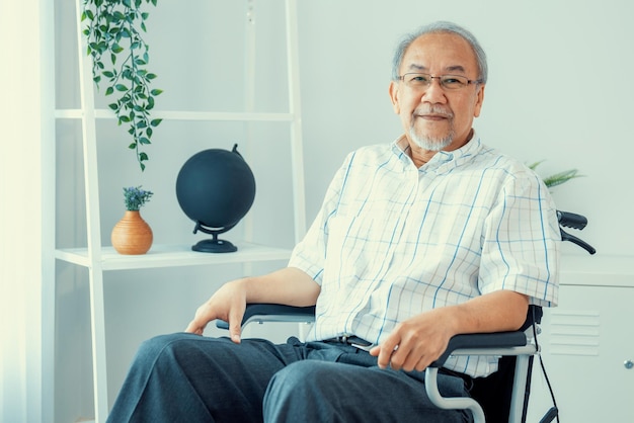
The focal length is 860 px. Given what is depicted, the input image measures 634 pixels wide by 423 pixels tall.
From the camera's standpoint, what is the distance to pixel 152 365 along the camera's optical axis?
1.58 metres

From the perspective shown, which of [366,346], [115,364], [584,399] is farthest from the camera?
[115,364]

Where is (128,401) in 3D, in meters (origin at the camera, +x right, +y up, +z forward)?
(-0.35, -0.35, 1.58)

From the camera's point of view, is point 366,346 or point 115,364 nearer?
point 366,346

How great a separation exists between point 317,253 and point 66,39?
119 centimetres

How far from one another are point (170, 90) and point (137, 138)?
41 cm

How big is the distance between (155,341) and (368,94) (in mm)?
1572

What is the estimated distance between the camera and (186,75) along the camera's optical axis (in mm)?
2910

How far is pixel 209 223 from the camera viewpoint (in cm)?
251

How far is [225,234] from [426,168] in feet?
3.89

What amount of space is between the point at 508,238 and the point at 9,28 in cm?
140

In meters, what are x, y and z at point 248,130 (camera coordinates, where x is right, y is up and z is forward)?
(-0.23, 0.28, 2.91)

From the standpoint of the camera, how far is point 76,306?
2.80 m

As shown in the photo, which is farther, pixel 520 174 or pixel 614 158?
pixel 614 158

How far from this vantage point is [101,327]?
7.82ft

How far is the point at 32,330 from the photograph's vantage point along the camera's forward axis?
2375mm

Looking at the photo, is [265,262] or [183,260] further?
[265,262]

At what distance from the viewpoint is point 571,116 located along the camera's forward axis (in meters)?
2.81

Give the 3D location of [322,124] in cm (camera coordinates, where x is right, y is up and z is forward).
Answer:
(2, 30, 300)

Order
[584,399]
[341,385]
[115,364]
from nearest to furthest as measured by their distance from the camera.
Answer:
[341,385]
[584,399]
[115,364]

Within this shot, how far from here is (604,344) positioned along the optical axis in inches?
92.8

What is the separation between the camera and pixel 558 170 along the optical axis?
282 cm

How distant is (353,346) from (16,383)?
1056mm
